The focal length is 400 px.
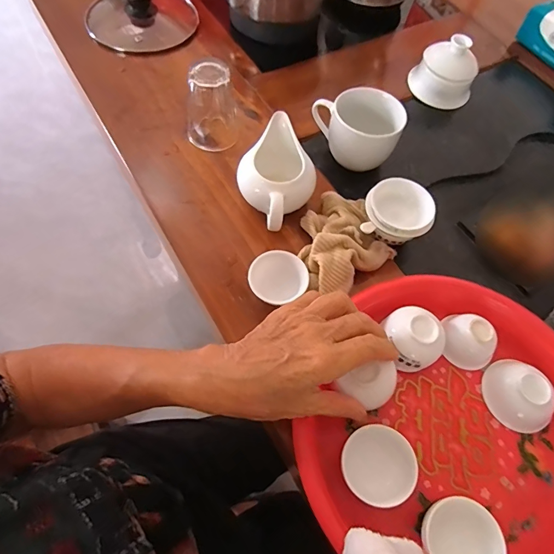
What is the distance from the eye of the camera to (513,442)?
333 millimetres

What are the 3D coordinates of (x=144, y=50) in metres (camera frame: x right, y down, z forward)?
(-0.182, -0.313, 0.549)

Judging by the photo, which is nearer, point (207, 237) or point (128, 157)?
point (207, 237)

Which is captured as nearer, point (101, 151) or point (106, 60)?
point (106, 60)

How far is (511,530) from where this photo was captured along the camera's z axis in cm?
30.1

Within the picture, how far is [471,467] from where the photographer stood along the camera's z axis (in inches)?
12.57

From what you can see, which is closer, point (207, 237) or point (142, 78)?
point (207, 237)

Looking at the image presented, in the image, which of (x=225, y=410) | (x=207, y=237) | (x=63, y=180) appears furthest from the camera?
(x=63, y=180)

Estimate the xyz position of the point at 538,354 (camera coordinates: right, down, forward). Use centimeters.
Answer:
(23.3, 6.9, 35.4)

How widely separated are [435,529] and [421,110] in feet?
1.616

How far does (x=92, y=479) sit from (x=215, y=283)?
0.189 meters

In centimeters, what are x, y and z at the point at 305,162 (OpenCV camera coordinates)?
(2.8, -11.5, 39.9)

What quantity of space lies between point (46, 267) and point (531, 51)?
4.050ft

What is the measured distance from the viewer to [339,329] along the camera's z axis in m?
0.281

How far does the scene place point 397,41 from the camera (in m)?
0.614

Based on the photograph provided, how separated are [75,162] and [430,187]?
4.480 feet

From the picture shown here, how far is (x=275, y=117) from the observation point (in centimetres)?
40.7

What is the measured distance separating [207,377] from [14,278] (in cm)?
113.5

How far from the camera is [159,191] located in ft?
1.413

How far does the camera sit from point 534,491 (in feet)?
1.037

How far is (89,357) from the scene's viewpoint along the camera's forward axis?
30.0 cm

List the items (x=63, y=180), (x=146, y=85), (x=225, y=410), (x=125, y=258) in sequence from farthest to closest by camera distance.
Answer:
(x=63, y=180) → (x=125, y=258) → (x=146, y=85) → (x=225, y=410)

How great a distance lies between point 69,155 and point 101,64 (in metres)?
1.074
